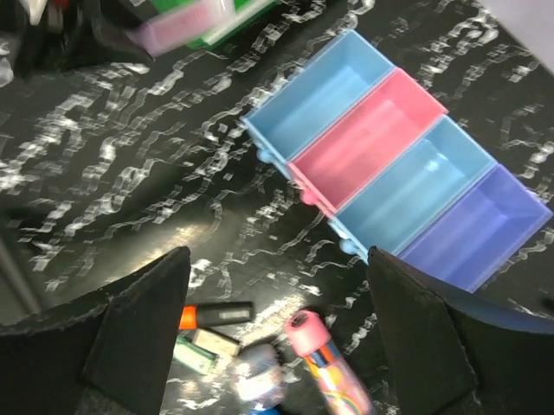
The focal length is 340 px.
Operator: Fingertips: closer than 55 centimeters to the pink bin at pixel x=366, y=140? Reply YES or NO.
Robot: YES
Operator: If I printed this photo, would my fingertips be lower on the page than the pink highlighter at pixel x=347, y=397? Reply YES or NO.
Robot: NO
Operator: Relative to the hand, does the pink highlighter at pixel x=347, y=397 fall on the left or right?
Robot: right
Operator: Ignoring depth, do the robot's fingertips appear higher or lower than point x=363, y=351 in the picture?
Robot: higher
